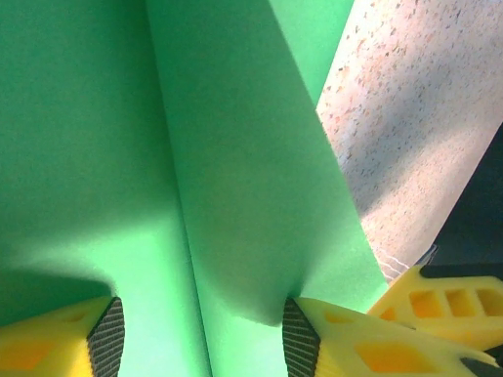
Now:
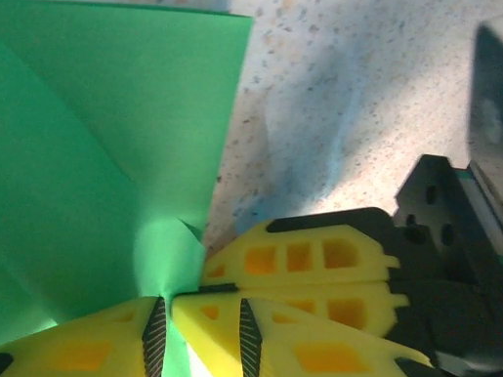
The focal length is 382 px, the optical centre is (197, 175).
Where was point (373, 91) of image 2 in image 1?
[425, 74]
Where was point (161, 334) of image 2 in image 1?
on the gripper
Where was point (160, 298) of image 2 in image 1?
on the gripper
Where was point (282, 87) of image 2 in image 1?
[370, 44]
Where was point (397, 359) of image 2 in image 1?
on the gripper
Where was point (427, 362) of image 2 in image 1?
on the gripper
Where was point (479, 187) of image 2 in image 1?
out of view
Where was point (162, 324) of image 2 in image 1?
on the gripper
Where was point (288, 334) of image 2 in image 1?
on the gripper
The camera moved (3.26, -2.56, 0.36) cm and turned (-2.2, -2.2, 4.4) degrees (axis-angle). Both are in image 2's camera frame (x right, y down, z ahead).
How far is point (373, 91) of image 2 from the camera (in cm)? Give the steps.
Same point in image 1: (425, 74)
Lens distortion: small
Corrected for the turn = (425, 74) rotated by (2.2, 2.2, -4.4) degrees = (439, 37)
Disparity in x = 439 - 373 = 66 px
Pixels from centre = 439 - 197 = 242 px
Depth = (focal length · move right - pixels from centre · move ahead) / disparity = (382 · 3.26 - 242 · 0.36) / 66 = (1245.32 - 87.12) / 66 = 1158.2 / 66 = 17.5 cm
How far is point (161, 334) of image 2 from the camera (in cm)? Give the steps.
Same point in image 1: it moves with the camera, so can't triangulate
Estimated depth ≈ 8.9 cm
